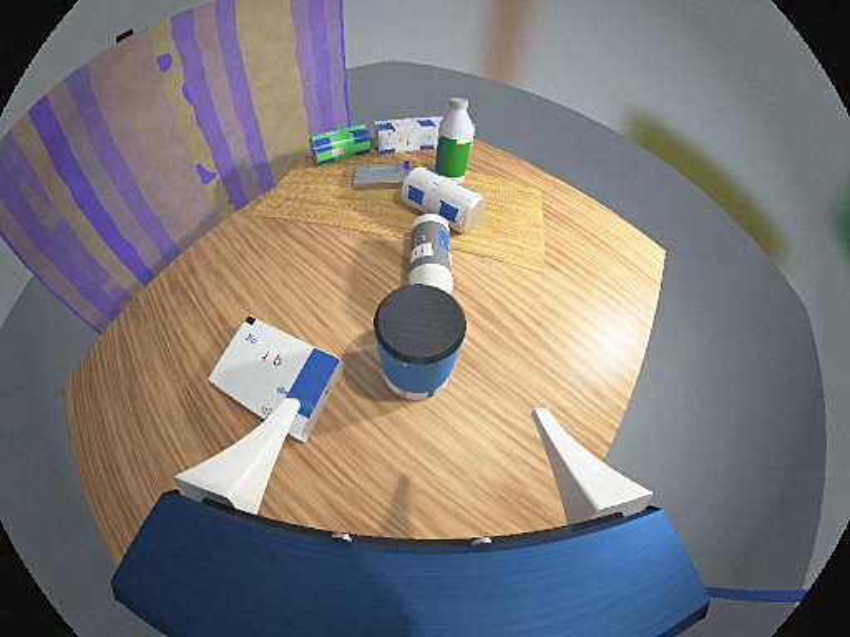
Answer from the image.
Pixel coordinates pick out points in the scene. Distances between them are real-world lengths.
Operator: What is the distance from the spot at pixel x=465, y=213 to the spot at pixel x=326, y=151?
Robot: 331 mm.
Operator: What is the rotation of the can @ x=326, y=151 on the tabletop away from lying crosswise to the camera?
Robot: 27 deg.
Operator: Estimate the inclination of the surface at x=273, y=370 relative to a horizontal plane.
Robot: 0 deg.
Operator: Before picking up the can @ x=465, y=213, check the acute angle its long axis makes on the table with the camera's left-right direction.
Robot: 39 deg.
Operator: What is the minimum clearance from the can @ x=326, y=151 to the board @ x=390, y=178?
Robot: 50 mm.
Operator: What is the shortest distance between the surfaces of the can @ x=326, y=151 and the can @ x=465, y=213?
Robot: 177 mm.
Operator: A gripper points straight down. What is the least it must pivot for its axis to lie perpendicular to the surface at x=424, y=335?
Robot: 0 deg.
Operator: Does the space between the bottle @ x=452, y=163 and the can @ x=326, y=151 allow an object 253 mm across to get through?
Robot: No.
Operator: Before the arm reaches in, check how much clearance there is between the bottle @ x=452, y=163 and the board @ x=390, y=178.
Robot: 44 mm.
